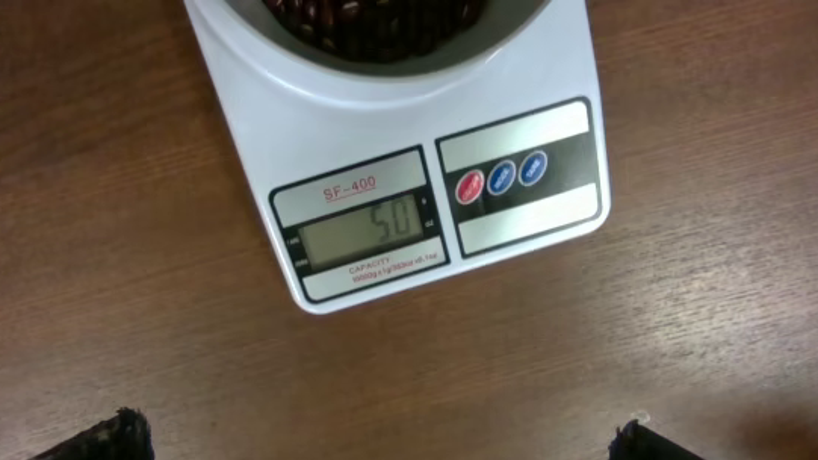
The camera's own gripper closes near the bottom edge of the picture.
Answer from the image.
The lateral correction needed for the white scale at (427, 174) is to the right.
Aiming the end effector at the white scale requires, in the camera image, a move up.
